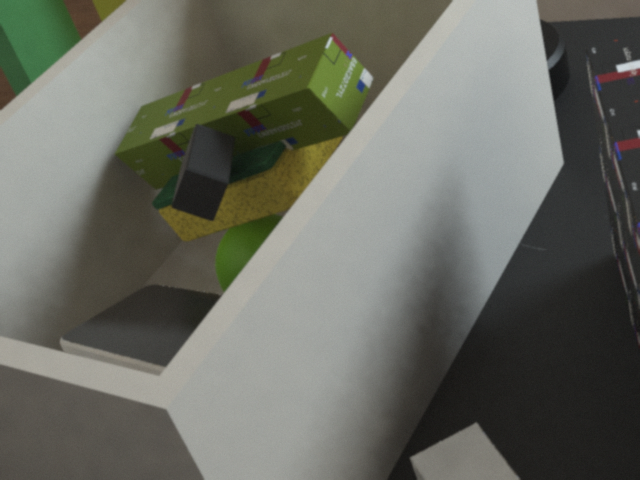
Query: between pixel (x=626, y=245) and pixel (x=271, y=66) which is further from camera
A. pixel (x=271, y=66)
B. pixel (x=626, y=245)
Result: A. pixel (x=271, y=66)
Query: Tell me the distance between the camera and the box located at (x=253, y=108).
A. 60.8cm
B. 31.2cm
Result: A. 60.8cm
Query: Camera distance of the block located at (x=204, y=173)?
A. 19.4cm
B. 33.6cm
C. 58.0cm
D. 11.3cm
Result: C. 58.0cm
